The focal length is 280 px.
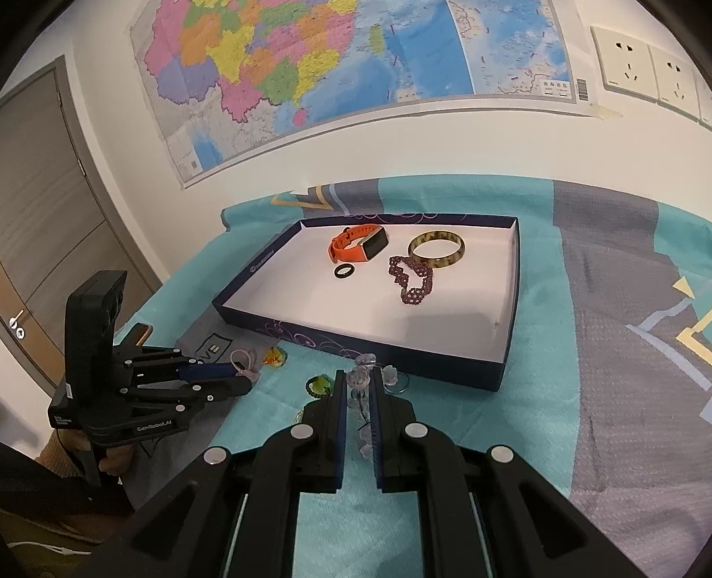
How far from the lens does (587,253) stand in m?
0.213

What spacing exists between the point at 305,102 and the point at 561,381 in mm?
483

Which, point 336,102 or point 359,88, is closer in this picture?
point 359,88

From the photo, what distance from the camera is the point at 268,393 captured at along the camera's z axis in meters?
0.210

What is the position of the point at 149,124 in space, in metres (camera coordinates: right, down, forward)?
(-0.614, -0.511, 0.557)

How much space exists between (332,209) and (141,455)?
45.8cm

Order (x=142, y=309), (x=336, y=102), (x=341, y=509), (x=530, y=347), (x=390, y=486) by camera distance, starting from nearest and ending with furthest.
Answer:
(x=390, y=486)
(x=341, y=509)
(x=530, y=347)
(x=336, y=102)
(x=142, y=309)

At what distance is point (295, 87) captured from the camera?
35.9 cm

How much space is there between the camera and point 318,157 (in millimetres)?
440

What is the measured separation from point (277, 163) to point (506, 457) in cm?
55.1

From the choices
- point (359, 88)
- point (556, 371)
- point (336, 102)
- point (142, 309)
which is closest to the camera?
point (556, 371)

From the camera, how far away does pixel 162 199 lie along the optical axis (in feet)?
2.607

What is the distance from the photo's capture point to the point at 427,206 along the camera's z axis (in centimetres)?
38.0

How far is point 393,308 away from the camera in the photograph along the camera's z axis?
0.796ft

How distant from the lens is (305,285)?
0.312 metres

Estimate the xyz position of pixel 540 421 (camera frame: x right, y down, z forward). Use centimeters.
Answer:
(11.3, 7.8, 12.8)

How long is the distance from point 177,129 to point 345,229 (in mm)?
597

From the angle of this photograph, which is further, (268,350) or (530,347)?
(268,350)

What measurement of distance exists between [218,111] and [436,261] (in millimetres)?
540

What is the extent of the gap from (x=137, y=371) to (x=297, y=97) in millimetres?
440

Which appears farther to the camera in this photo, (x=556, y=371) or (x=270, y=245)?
(x=270, y=245)

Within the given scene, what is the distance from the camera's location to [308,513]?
0.125 metres

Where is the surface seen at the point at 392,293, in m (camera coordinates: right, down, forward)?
(0.034, 0.004, 0.259)
